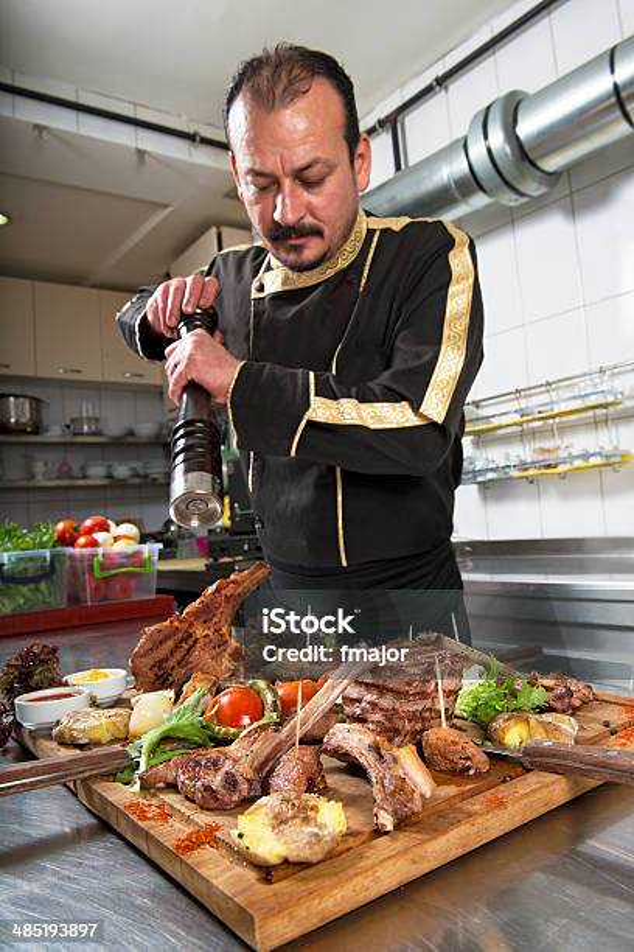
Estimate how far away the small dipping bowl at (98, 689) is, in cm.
109.9
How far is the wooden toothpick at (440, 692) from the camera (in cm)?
77.8
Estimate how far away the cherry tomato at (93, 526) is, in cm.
222.9
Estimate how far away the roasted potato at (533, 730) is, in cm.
77.9
